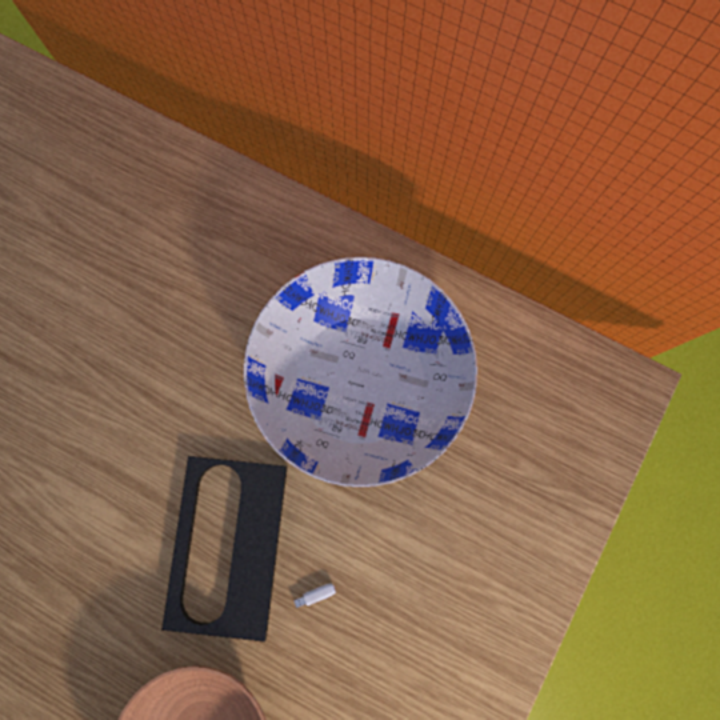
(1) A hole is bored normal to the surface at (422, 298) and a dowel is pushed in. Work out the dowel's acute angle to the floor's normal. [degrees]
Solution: approximately 62°
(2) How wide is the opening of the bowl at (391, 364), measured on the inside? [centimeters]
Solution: approximately 25.5 cm
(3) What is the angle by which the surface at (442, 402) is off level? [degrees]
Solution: approximately 48°
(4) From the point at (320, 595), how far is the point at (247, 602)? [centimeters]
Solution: approximately 8.4 cm
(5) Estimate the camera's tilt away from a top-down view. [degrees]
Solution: approximately 11°
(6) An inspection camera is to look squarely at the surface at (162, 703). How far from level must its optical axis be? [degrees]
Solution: approximately 51°
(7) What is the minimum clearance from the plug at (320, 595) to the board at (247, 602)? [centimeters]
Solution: approximately 2.7 cm
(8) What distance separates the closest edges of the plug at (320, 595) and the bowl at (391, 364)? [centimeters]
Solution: approximately 12.8 cm
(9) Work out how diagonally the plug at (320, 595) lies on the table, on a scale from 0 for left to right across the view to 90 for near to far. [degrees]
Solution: approximately 22°
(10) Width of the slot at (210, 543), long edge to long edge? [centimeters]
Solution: approximately 5.3 cm
